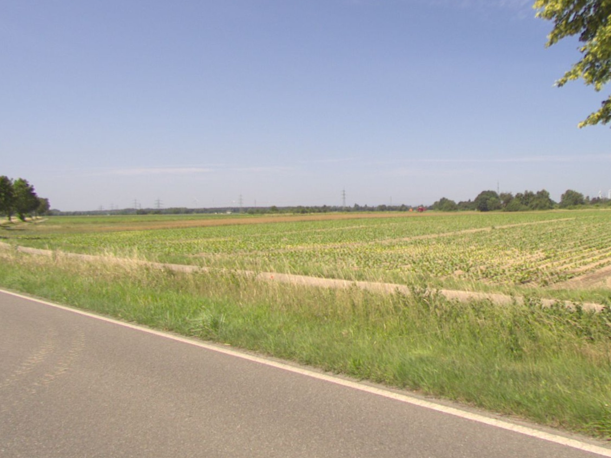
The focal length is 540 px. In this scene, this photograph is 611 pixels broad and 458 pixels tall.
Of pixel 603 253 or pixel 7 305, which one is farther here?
pixel 603 253

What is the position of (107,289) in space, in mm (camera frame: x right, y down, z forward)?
(-3766, 1123, 11029)

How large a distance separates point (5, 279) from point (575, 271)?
741 inches

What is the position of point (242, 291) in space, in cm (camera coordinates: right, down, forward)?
(-115, 113, 1045)

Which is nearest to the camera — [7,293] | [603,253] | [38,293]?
[38,293]

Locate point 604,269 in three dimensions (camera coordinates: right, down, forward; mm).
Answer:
(11834, 1579, 20209)

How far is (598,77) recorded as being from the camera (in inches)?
227

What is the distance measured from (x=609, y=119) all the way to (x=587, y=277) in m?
14.1

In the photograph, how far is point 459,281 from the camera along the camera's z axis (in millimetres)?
16749

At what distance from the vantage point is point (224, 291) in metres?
10.5

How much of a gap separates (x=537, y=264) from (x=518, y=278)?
8159mm

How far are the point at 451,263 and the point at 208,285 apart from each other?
667 inches

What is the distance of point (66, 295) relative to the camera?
10.9 metres

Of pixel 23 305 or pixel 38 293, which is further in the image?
pixel 38 293

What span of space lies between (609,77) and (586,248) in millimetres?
29979

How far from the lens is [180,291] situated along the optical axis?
11.4 metres

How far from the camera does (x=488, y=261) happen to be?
1012 inches

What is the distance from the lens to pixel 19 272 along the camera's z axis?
15328 mm

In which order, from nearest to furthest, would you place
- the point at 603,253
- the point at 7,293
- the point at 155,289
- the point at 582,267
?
the point at 155,289 < the point at 7,293 < the point at 582,267 < the point at 603,253

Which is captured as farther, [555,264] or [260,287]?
[555,264]

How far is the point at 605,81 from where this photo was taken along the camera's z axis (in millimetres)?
5675

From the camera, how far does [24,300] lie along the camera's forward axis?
11.6 m

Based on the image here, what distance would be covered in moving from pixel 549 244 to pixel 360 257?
51.7ft
